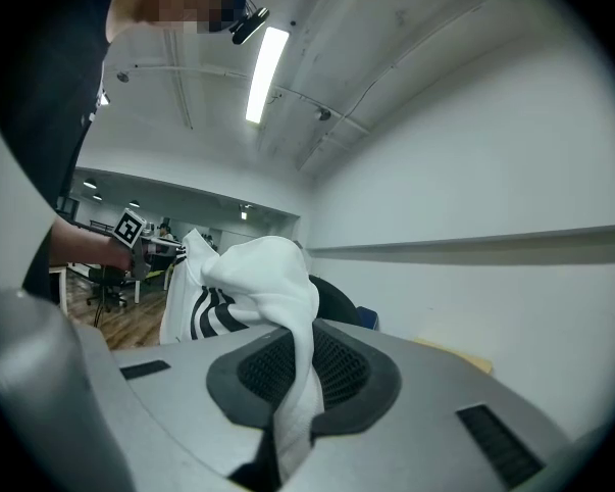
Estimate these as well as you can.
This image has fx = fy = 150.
- What is the depth value of the point at (324, 209), in metres? A rough figure will do.
- approx. 2.7 metres
- Tell me the distance from the viewpoint to the point at (392, 119). Report lengths in metres. A rough figure will do.
- approx. 1.4 metres
- i need the depth for the point at (416, 197)
Report lengths in metres. A rough figure will do.
- approx. 1.1 metres
- Say the depth of the point at (190, 150). Report lengths in metres. A rough figure will do.
- approx. 2.3 metres
